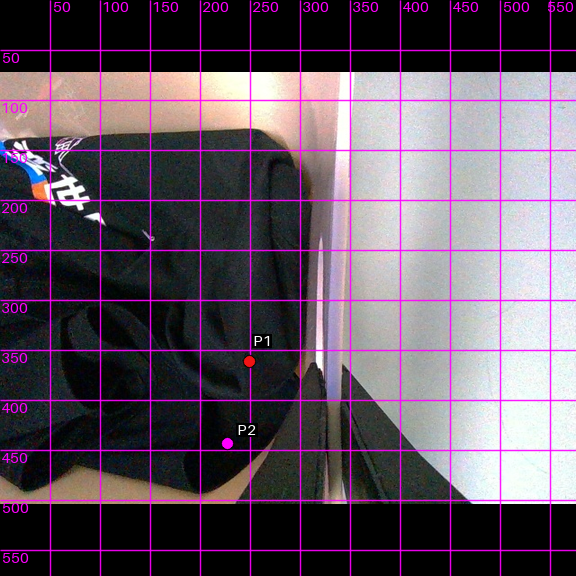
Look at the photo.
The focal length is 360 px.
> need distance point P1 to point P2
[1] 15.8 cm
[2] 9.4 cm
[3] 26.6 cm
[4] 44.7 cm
2
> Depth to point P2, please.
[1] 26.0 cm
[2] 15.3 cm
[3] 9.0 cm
1
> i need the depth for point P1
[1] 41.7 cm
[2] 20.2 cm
2
